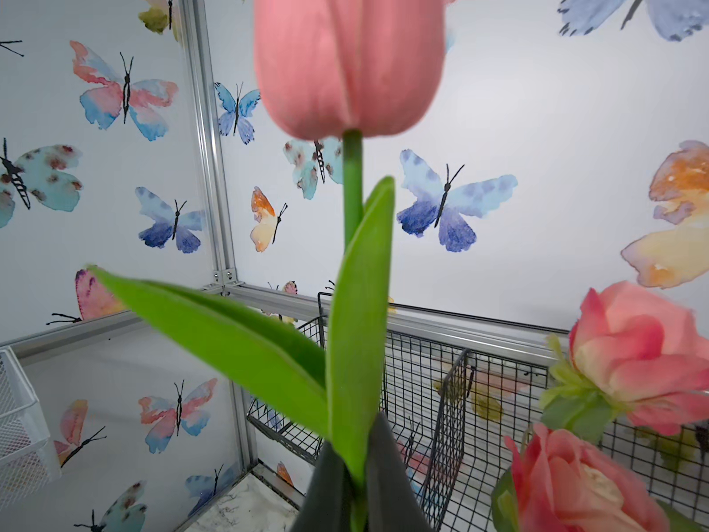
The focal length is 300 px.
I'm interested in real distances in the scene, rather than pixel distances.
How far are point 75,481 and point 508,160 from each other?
29.74 inches

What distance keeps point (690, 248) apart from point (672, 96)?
0.386 ft

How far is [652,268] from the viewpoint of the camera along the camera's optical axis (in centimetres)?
27.0

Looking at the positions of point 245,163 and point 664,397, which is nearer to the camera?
point 664,397

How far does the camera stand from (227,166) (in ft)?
1.902

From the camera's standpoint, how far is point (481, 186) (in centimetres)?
33.7

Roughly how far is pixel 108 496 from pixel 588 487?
69.3 centimetres

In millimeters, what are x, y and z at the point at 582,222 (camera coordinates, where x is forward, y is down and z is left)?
(293, -40, -223)

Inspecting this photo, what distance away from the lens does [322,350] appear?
0.275ft

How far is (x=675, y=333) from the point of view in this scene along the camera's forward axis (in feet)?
0.504

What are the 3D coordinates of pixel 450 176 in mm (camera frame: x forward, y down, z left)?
(353, -99, -114)

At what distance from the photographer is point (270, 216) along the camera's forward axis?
53.9cm

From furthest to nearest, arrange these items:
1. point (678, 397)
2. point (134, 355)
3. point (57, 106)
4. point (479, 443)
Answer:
point (134, 355) > point (57, 106) > point (479, 443) > point (678, 397)

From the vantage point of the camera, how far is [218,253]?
1.979 ft

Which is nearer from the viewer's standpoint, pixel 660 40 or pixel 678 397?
pixel 678 397

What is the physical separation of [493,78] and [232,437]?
2.543 ft

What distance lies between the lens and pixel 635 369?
0.516 feet

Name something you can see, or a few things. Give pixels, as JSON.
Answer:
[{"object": "pink tulip", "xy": [349, 64]}]
